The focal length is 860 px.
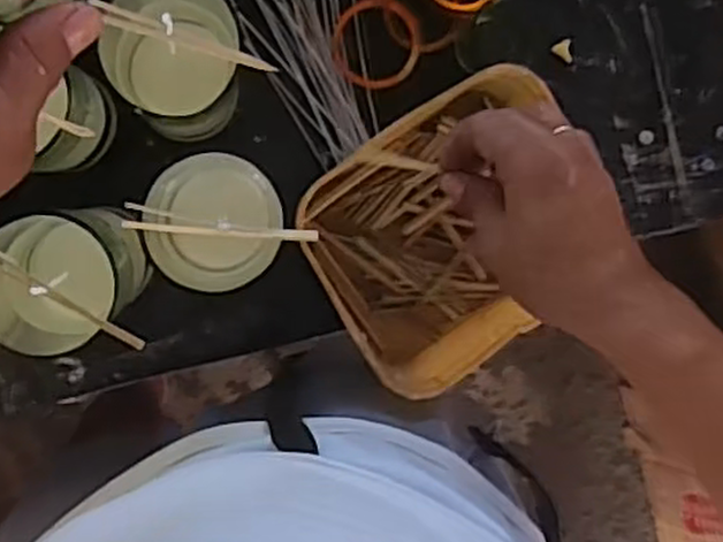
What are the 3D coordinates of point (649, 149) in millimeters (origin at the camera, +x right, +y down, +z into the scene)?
(212, -93, 651)

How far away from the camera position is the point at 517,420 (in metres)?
1.518

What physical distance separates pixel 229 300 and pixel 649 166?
327 millimetres

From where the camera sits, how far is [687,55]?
651 mm

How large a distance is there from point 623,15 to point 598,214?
26.4 centimetres

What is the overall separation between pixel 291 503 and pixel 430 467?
194 mm

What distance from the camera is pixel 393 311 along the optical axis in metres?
0.620

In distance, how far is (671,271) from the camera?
1.413m

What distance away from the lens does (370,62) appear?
0.609 metres

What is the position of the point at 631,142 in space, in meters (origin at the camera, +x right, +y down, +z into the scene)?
(0.198, -0.098, 0.647)

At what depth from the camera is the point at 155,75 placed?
0.483 metres

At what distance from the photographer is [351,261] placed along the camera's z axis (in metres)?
0.614

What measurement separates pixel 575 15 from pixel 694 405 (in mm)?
322

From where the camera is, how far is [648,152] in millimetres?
651

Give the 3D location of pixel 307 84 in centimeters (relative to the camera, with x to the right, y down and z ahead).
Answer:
(-4.0, -13.5, 60.2)

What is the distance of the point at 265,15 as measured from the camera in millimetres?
592
